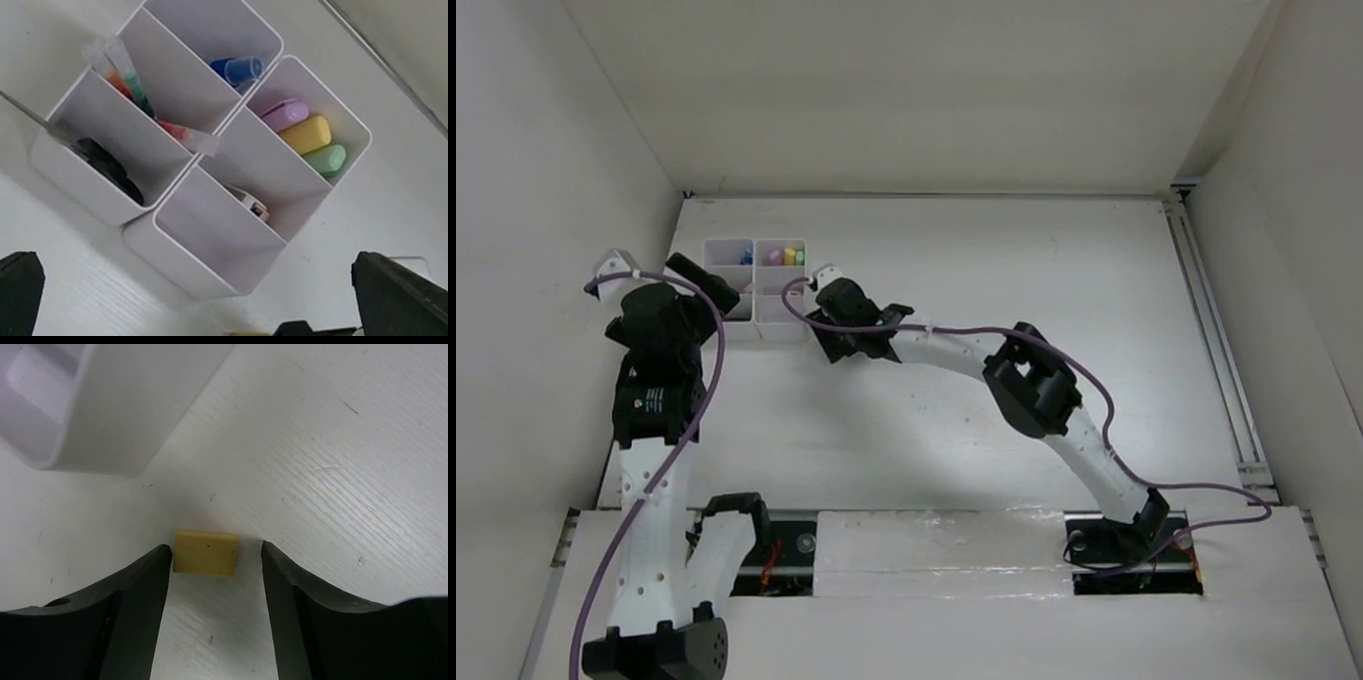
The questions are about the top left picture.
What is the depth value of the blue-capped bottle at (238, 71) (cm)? 39.4
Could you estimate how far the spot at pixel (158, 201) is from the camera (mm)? 364
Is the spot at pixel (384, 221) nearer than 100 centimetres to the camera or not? yes
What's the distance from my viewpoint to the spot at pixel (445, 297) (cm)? 10.3
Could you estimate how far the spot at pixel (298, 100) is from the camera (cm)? 40.7
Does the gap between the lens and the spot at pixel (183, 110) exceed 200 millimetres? yes
